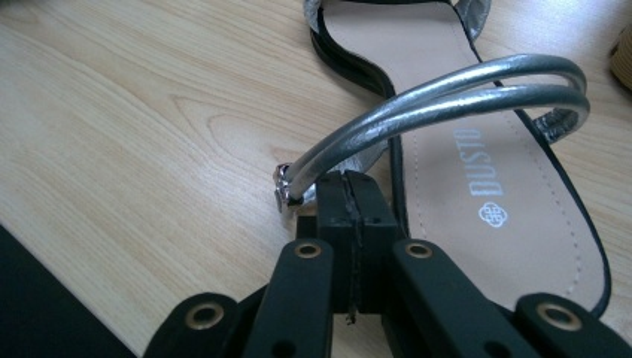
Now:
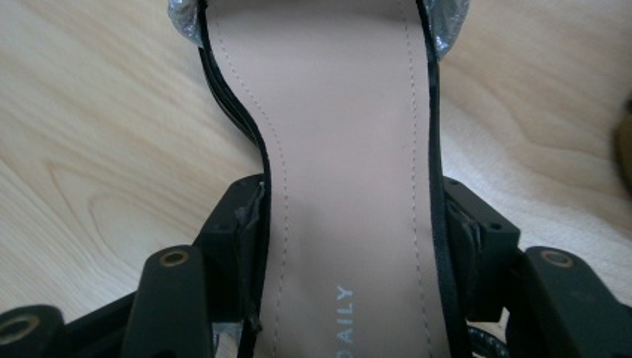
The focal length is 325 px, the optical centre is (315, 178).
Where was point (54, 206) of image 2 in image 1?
[176, 123]
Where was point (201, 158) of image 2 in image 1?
[303, 90]
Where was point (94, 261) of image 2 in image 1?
[210, 159]
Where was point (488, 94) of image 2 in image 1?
[511, 52]
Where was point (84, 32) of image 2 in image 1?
[209, 23]
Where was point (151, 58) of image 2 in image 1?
[260, 36]
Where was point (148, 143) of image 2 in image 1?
[259, 82]
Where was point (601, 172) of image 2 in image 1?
[607, 92]
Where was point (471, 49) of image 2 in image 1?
[493, 30]
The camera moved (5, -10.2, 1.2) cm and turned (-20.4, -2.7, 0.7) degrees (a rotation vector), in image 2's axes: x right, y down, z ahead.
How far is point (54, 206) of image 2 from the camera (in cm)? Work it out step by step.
In image 1: (176, 123)
Lens distortion: small
Without the rotation = (176, 123) rotated by (20.4, 2.7, -0.7) degrees = (175, -5)
Parallax in y = -5 - 206 = -211 px
Pixels from centre = -5 - 178 = -183 px
Depth = (focal length * move down - pixels from centre * move ahead) / parallax = (325 * (-10.2) - (-183) * 1.2) / (-211) = (-3315 - (-219.6)) / (-211) = -3095.4 / (-211) = 14.7 cm
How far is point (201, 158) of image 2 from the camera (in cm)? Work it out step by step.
In image 1: (303, 90)
Lens distortion: small
Without the rotation = (303, 90) rotated by (20.4, 2.7, -0.7) degrees = (316, -54)
Parallax in y = -54 - 158 = -212 px
Pixels from centre = -54 - 178 = -232 px
Depth = (focal length * move down - pixels from centre * move ahead) / parallax = (325 * (-10.2) - (-232) * 1.2) / (-212) = (-3315 - (-278.4)) / (-212) = -3036.6 / (-212) = 14.3 cm
